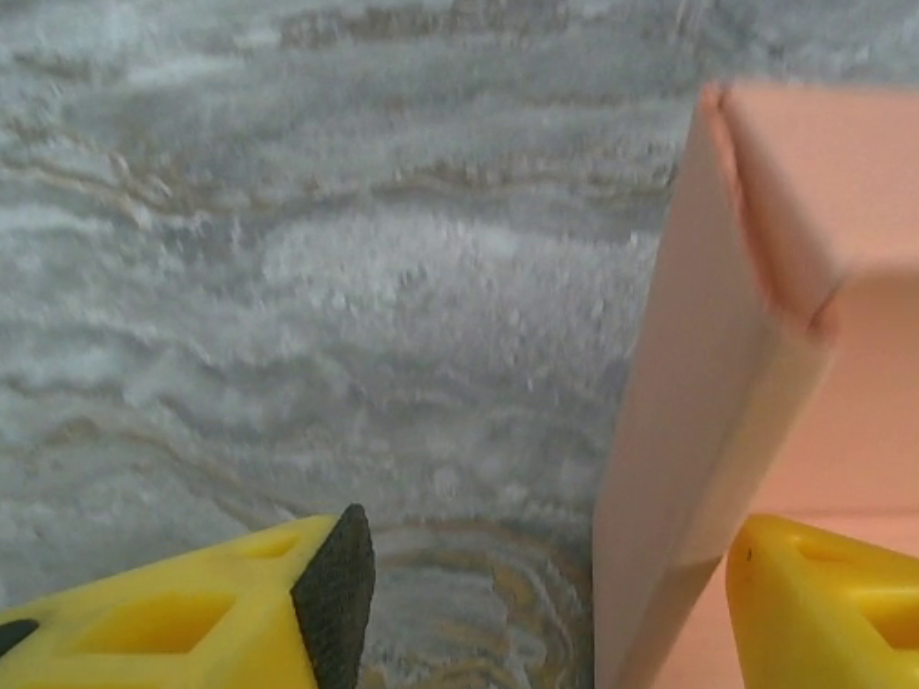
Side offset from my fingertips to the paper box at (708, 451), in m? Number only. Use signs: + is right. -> 0.017
